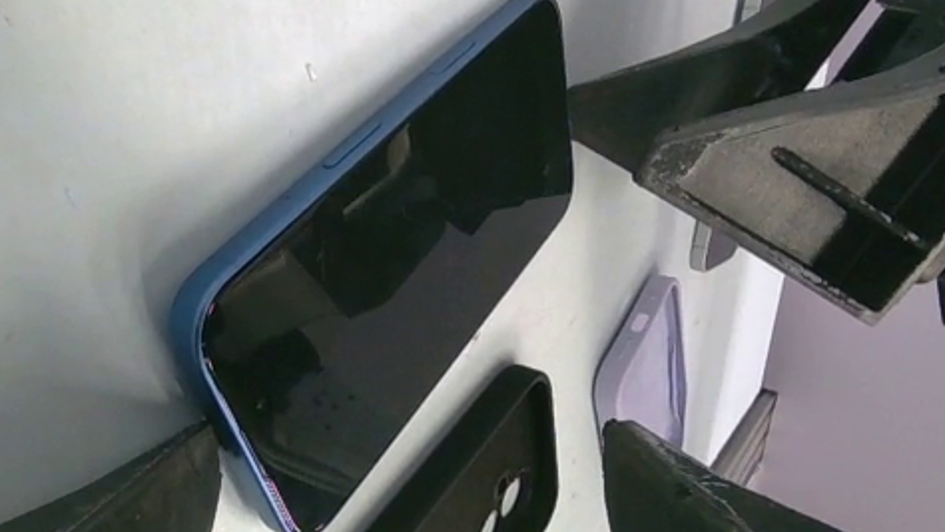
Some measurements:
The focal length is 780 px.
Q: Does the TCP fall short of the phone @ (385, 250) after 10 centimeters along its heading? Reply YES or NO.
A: NO.
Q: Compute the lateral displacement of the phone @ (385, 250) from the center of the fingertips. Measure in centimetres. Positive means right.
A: -0.4
